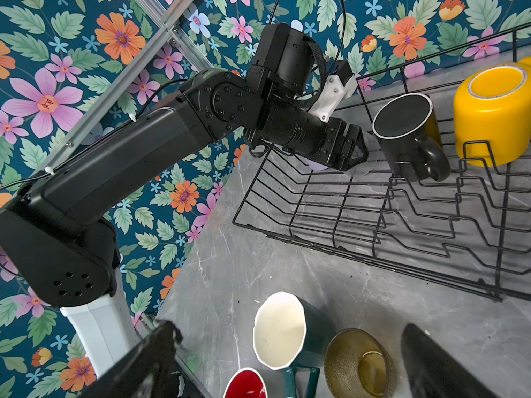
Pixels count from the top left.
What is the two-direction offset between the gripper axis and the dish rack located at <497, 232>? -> Right 10.9 in and down 3.2 in.
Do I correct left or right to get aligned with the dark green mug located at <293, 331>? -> Right.
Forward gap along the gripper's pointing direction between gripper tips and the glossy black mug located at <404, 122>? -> 10.6 in.
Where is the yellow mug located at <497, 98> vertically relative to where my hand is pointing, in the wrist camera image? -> Up 2.6 in.
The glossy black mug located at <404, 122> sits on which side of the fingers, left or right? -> Right.
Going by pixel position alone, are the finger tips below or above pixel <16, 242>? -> Below.
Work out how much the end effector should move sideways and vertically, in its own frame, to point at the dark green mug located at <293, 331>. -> Right 0.6 in and down 8.9 in.
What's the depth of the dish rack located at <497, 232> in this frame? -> 11.9 in.
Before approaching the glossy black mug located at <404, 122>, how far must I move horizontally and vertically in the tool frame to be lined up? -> Right 6.6 in and up 1.3 in.
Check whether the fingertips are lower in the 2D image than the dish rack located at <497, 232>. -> Yes.
